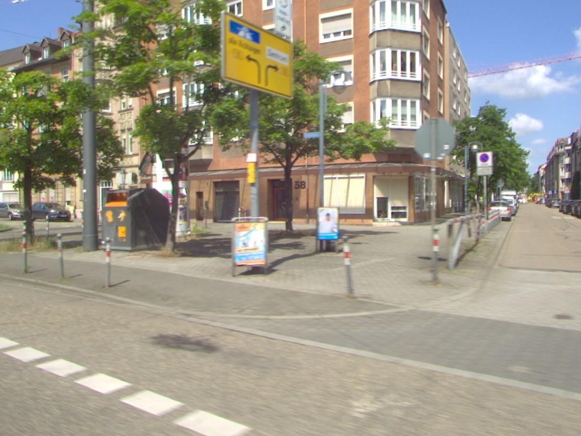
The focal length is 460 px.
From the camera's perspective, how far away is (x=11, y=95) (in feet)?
47.2

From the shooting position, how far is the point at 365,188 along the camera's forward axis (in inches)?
1082

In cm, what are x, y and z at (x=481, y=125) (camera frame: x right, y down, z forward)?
(1732, -809, 4208)

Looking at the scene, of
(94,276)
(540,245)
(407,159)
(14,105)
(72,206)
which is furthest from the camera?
(72,206)

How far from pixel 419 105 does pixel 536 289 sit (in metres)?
20.3

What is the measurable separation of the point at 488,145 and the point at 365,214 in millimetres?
13038

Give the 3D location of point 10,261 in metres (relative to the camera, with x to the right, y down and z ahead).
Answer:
(-7.44, 1.10, 12.30)

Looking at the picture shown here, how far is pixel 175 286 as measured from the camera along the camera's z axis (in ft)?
28.5

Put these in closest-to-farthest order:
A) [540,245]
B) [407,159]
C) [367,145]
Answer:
1. [540,245]
2. [367,145]
3. [407,159]

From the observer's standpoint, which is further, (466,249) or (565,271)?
(466,249)

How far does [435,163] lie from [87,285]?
753cm

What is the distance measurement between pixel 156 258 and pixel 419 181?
2164 cm

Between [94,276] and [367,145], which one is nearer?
[94,276]

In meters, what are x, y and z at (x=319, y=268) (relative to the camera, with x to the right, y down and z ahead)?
(0.64, 1.10, 10.60)

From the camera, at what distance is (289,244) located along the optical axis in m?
16.1

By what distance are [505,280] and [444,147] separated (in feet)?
9.54

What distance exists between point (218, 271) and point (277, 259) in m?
2.14

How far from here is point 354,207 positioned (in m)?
27.8

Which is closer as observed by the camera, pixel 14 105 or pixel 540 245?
pixel 14 105

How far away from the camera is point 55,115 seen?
1546cm

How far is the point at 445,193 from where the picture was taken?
46693 mm

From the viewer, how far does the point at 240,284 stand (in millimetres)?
8774

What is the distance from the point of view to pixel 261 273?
9889mm
